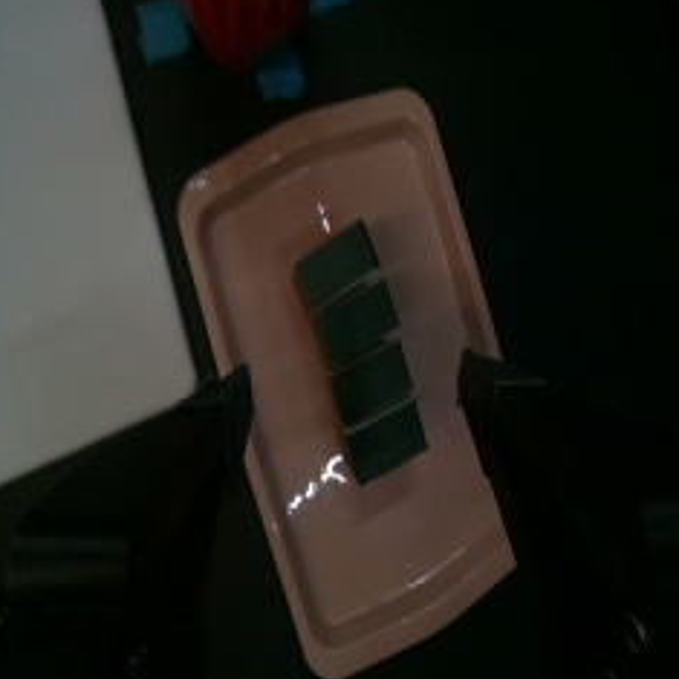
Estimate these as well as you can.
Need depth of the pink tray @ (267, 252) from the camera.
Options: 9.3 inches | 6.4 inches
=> 9.3 inches
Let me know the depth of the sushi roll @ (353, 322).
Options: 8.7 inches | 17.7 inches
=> 8.7 inches
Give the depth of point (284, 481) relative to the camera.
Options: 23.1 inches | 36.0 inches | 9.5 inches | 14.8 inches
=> 9.5 inches
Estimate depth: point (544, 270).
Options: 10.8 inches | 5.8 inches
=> 10.8 inches
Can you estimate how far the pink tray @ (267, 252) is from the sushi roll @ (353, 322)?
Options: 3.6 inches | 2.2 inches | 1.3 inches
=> 2.2 inches
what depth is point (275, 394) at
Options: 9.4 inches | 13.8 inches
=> 9.4 inches
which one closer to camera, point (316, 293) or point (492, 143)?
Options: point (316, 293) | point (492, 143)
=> point (316, 293)
